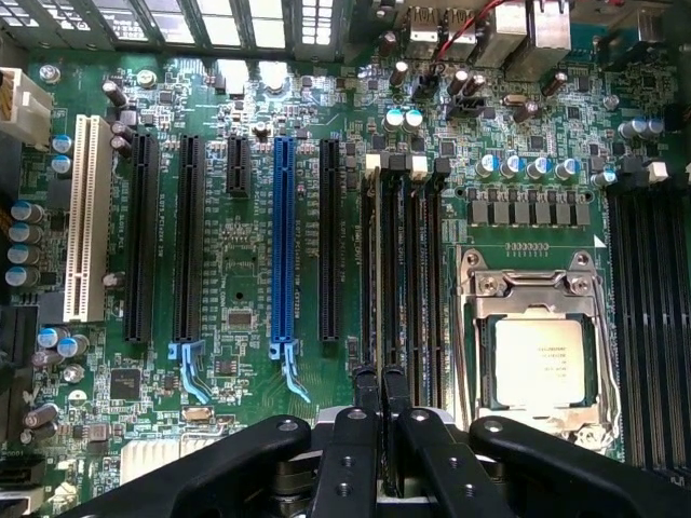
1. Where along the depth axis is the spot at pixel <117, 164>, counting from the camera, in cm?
About 18.8 centimetres.
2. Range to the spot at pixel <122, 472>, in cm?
About 16.9 centimetres.
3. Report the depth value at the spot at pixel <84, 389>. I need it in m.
About 0.179 metres.
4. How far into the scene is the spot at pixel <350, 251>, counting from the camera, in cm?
About 19.6 centimetres.
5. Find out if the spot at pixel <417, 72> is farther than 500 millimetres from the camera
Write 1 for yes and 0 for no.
0
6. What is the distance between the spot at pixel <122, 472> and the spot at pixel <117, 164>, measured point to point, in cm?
About 13.0 centimetres.
